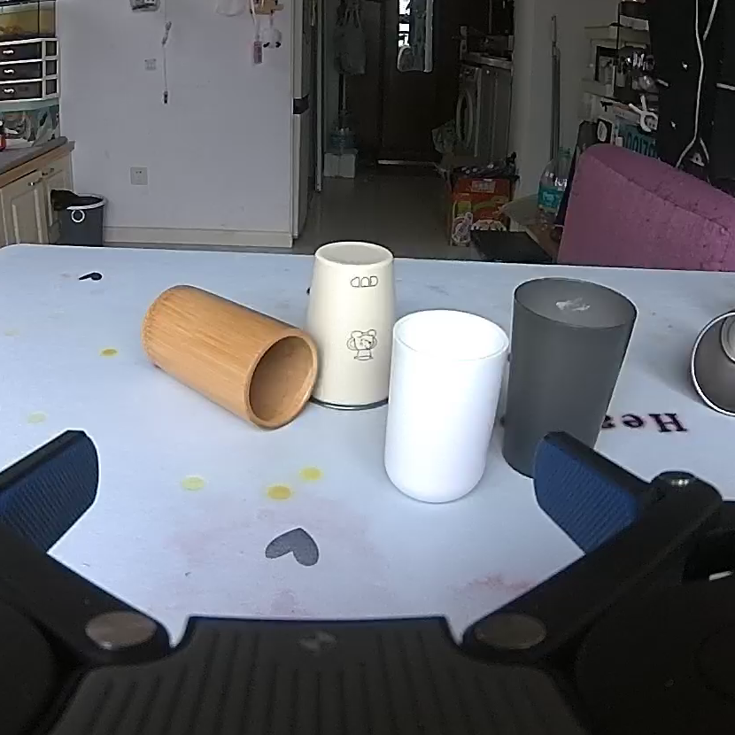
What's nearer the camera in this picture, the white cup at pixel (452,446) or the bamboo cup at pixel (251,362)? the white cup
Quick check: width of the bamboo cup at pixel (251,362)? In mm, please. 63 millimeters
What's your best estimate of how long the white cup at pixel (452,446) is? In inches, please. 4.1 inches
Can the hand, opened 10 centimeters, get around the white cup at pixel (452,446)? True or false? true
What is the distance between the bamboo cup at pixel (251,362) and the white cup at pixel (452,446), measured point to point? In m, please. 0.129 meters
